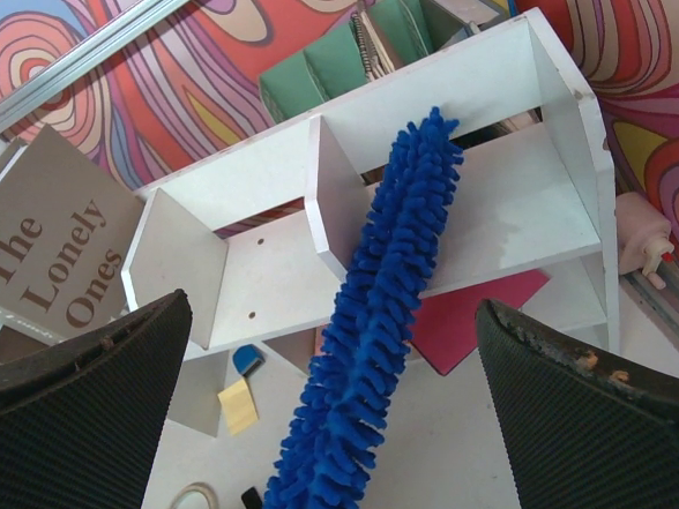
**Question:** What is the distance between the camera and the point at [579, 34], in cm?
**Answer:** Estimated at 49 cm.

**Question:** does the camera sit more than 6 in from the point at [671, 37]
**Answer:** yes

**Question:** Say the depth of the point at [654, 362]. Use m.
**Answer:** Somewhere near 0.50 m.

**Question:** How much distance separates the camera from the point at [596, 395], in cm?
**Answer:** Around 8 cm.

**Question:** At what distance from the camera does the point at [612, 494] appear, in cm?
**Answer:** It's 8 cm away.

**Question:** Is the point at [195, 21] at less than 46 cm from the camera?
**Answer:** no

